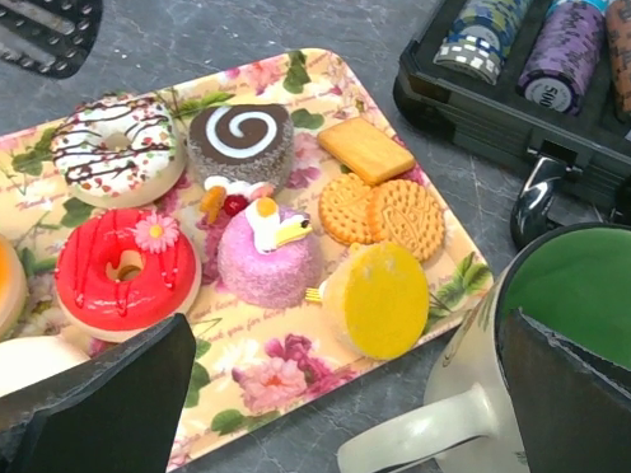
Q1. Check: the green-lined mug near x=630, y=301 nearer than 0.51 metres to camera?
A1. yes

Q2. Depth to the floral tray near x=274, y=371, please. Give it in meters. Number only.
A2. 0.276

Q3. The floral tray near x=274, y=371 from the spot at x=347, y=134, distance? Give it in meters. Number only.
A3. 0.151

Q4. what depth is the spot at x=32, y=249 at
Give it in meters. Number only.
A4. 0.303

Q5. Please report the distance between the lens and the spot at x=19, y=232. Give it in meters. Number only.
A5. 0.310

